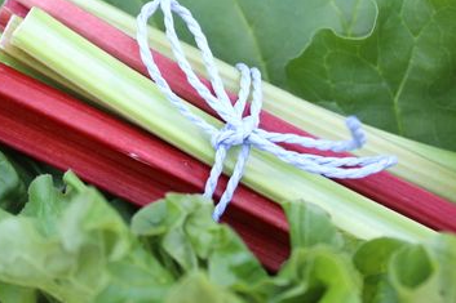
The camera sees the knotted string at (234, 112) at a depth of 728 millimetres.
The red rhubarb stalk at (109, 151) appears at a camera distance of 740 millimetres.
